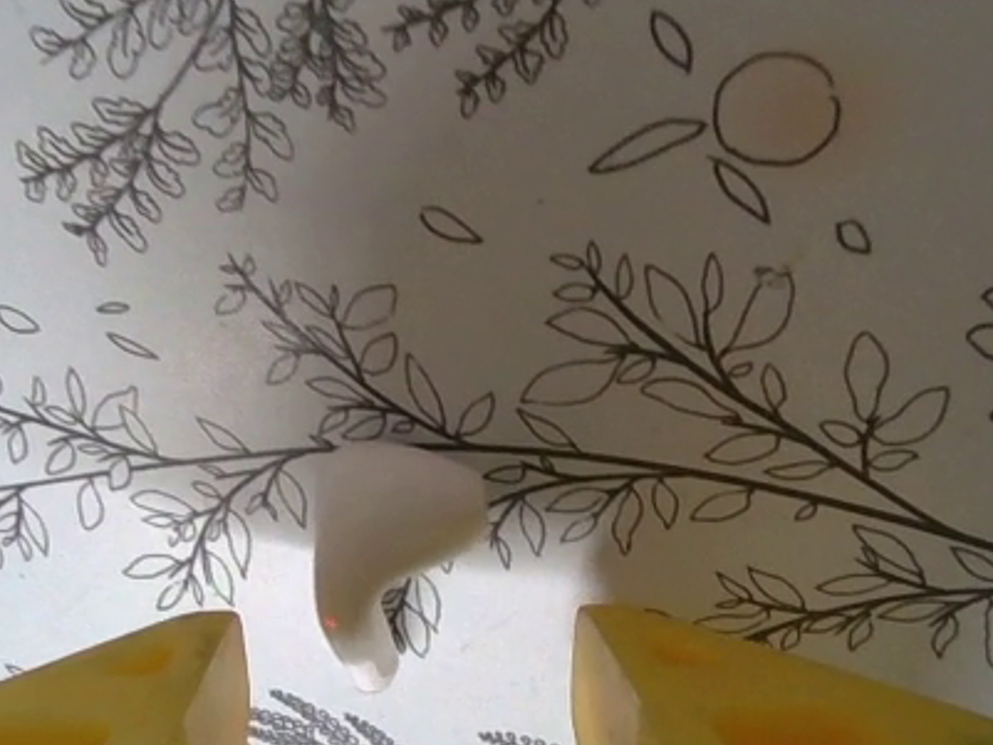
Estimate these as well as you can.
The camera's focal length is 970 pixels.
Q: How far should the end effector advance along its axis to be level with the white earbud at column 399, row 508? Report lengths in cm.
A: 0.8
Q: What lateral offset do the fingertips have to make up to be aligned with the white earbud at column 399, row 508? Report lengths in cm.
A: left 0.1
